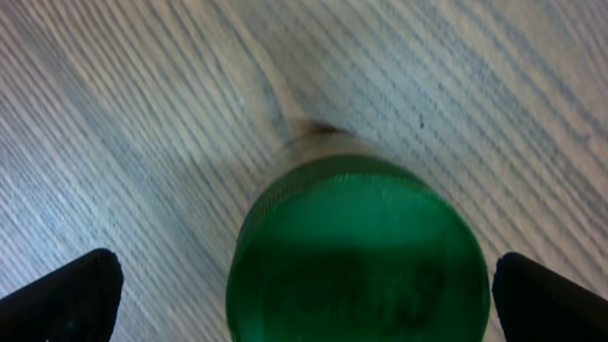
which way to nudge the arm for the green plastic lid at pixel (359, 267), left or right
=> Hmm, right.
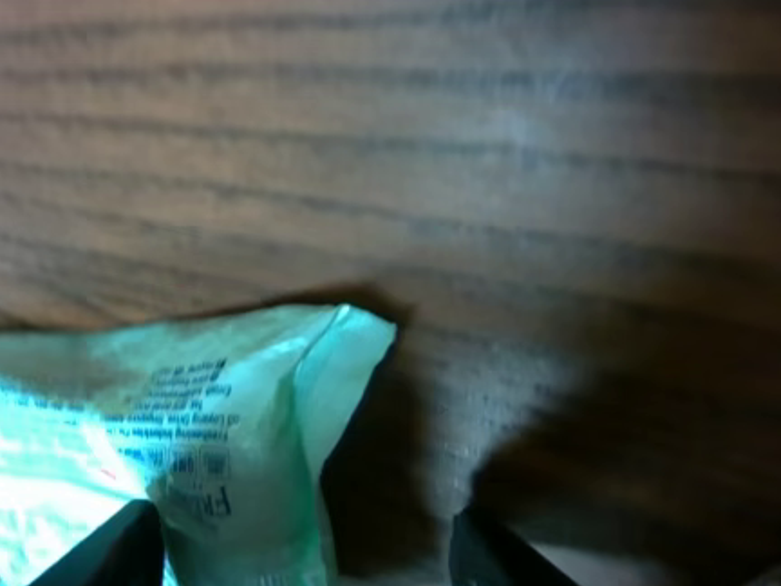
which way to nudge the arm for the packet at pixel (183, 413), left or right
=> Hmm, left.
